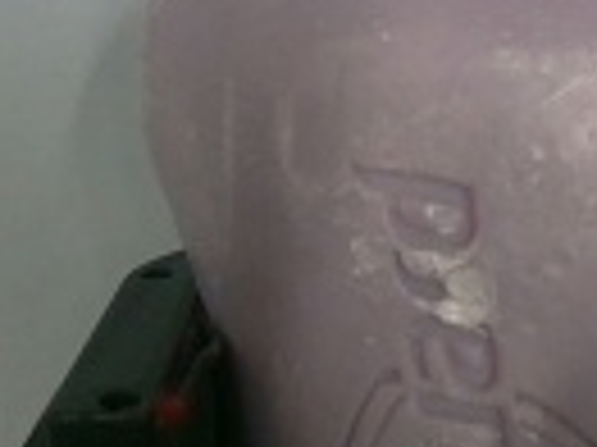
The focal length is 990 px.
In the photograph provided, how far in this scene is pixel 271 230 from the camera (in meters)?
0.071

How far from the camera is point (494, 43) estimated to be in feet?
0.220

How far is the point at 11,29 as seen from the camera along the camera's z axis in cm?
10.3

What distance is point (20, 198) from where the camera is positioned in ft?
0.352

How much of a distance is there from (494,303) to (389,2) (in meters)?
0.022

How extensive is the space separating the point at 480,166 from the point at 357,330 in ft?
0.047

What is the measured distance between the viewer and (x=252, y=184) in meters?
0.072

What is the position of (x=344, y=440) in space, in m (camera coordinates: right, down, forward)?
(0.003, 0.016, 0.071)

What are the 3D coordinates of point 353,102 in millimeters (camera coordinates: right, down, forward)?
(4, -8, 67)

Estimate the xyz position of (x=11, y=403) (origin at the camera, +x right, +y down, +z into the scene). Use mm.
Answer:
(-33, 21, 113)

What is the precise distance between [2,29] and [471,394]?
63 mm

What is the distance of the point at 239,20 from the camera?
0.238 ft

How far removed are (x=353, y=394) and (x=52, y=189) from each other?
0.050m

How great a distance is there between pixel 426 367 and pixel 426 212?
1.1cm

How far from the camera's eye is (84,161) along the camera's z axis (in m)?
0.106

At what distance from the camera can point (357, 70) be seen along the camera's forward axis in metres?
0.067

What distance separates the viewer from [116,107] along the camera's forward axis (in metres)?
0.105

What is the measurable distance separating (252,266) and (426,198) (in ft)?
0.047
